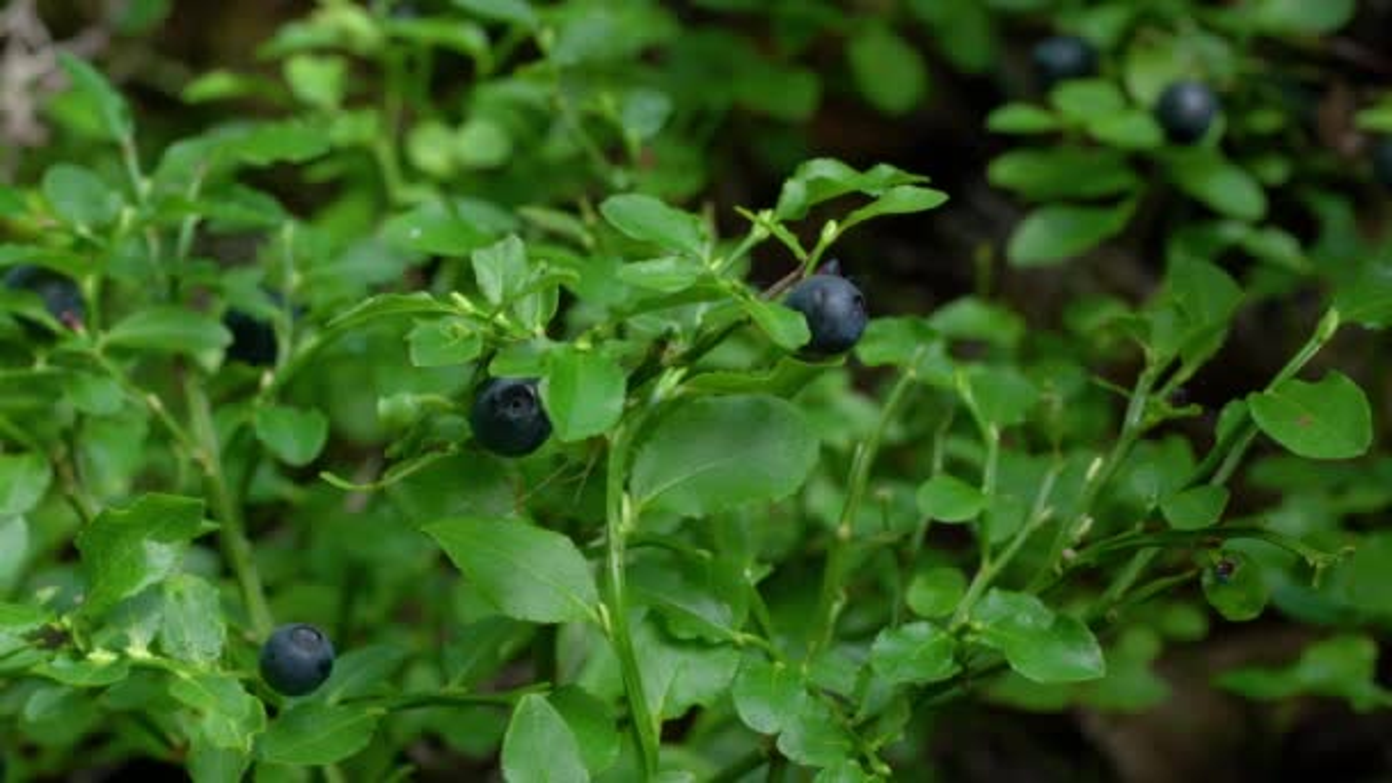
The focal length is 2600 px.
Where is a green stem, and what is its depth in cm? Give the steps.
Location: (850, 511)
Edges: (809, 658), (919, 349)
Size in the image = sqrt((919 - 809)^2 + (658 - 349)^2) = 328 px
Real size: about 3.4 cm
Depth = focal length * real size / size in the image = 2600 * 3.4 / 328 = 27.0 cm
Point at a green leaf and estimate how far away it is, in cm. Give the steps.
Location: (722, 454)
Edges: (633, 472), (813, 436)
Size in the image = sqrt((813 - 633)^2 + (472 - 436)^2) = 184 px
Real size: about 1.8 cm
Depth = focal length * real size / size in the image = 2600 * 1.8 / 184 = 25.4 cm
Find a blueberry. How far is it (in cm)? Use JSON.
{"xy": [829, 312], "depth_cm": 24.5}
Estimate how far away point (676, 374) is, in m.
0.249
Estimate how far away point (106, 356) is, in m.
0.295
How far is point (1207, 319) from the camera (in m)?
0.272
